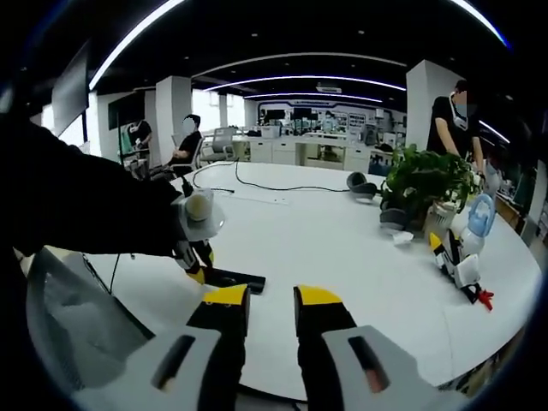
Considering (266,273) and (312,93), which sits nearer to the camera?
(266,273)

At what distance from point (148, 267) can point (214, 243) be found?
19.3 centimetres

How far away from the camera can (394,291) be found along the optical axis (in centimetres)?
30.0

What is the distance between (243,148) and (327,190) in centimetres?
239.5

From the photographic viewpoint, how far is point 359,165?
7.835ft

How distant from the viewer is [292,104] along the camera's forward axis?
16.686 feet

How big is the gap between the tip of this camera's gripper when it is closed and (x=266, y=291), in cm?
22.9

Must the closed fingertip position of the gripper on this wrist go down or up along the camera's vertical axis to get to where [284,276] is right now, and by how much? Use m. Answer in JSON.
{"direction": "down", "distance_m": 0.094}

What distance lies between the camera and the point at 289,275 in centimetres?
36.9

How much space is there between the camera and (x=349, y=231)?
52.3 centimetres

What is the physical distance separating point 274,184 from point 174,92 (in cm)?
363.2

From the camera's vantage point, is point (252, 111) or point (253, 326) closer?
point (253, 326)

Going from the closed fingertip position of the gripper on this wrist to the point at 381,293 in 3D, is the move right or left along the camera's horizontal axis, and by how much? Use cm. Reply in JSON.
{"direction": "right", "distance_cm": 22.1}

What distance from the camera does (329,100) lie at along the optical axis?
4766 millimetres

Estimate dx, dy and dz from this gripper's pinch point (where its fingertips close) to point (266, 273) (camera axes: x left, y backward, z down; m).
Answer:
(0.024, -0.244, 0.089)

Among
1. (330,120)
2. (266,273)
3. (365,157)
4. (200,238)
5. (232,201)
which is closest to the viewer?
(200,238)

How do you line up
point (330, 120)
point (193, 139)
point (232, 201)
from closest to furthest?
point (232, 201)
point (193, 139)
point (330, 120)

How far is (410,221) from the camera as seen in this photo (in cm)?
48.4

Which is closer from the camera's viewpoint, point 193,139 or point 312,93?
point 193,139

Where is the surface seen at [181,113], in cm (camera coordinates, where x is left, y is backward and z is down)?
(194.9, -316.1, -200.5)

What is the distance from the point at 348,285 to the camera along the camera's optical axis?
0.335 meters

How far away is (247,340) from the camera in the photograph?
0.751 feet

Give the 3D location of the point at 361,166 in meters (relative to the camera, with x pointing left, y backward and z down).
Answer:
(-1.302, -2.376, -0.588)

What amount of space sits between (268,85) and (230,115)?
161.1 centimetres

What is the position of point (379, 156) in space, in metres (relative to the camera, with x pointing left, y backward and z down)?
(-1.657, -2.374, -0.782)

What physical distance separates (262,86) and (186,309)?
6339 mm

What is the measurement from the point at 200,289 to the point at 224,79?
5.550 metres
